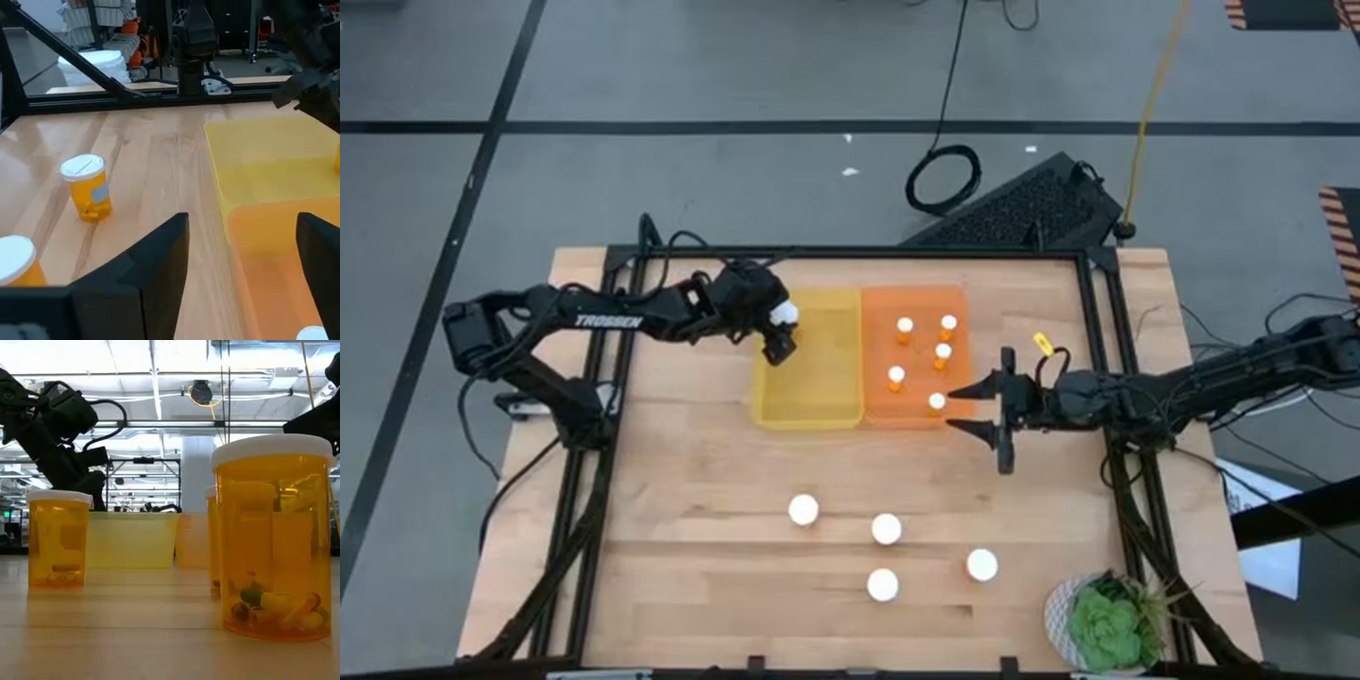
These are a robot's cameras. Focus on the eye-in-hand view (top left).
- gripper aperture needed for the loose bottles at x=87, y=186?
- 40 millimeters
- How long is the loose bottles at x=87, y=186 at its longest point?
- 76 millimeters
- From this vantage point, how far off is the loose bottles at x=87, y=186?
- 323 millimeters
